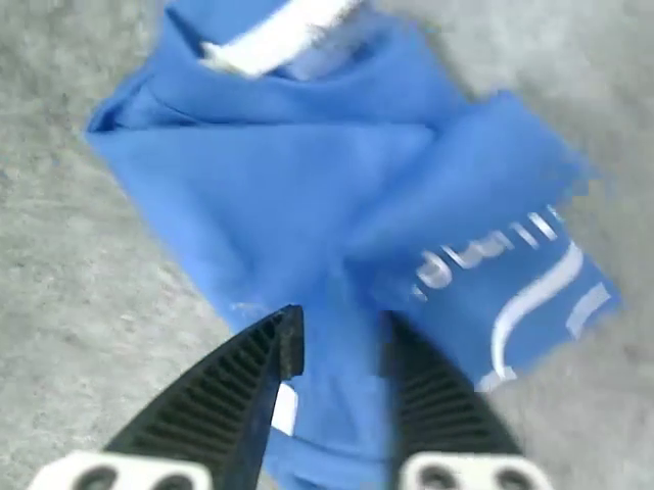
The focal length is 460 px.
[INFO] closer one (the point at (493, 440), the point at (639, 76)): The point at (493, 440)
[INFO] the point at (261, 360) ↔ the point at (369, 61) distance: 10.3 centimeters
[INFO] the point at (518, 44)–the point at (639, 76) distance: 4.6 centimeters
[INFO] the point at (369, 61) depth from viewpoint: 15.3 centimeters
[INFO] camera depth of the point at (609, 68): 16.1 centimeters
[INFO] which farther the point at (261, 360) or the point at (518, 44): The point at (518, 44)
